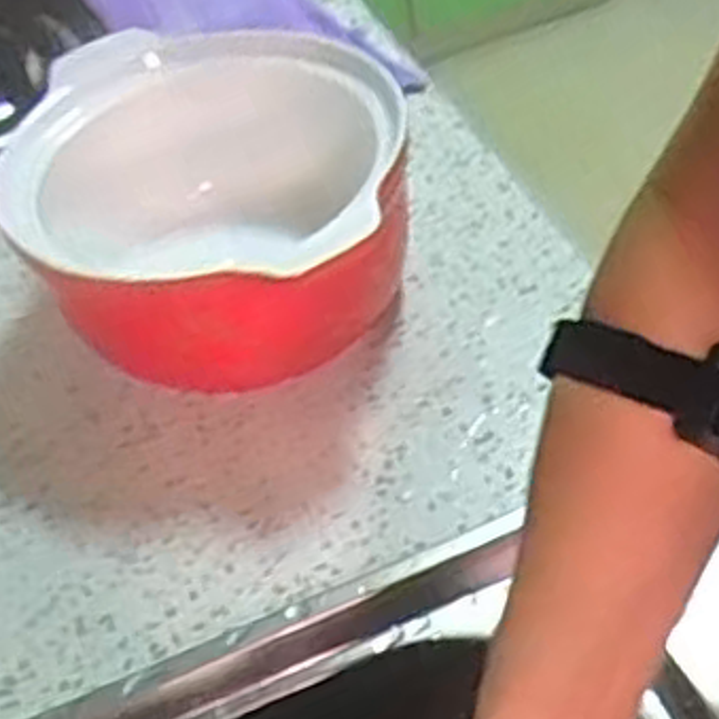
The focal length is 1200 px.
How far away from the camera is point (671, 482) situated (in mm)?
381

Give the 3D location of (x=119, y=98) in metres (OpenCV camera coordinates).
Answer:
(-0.134, -0.146, 0.704)

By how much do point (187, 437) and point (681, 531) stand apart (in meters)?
0.316

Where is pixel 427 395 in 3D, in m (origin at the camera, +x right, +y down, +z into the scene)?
(0.036, 0.019, 0.629)

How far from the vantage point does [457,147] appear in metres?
0.792

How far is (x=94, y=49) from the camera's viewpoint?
69.9 centimetres

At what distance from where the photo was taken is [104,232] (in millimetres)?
737

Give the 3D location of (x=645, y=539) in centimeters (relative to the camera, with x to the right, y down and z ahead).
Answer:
(9.3, 5.9, 38.1)

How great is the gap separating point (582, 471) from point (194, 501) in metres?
0.272

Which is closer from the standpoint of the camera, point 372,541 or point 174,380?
point 372,541

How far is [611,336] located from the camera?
0.400 m

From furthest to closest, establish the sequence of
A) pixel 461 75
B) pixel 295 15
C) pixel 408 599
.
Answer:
1. pixel 461 75
2. pixel 295 15
3. pixel 408 599

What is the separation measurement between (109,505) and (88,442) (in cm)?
5.0

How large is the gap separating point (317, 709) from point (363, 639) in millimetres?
38

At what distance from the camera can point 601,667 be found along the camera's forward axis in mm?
379

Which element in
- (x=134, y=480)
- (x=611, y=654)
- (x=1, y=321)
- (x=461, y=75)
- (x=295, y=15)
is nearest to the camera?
(x=611, y=654)

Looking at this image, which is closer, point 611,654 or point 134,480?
point 611,654

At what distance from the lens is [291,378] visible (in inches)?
25.66

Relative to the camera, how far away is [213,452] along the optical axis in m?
0.625

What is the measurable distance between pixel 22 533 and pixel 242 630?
5.59 inches

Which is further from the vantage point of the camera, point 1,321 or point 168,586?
point 1,321

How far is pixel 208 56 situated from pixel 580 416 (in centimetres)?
40.7

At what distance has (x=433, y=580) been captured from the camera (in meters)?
0.546
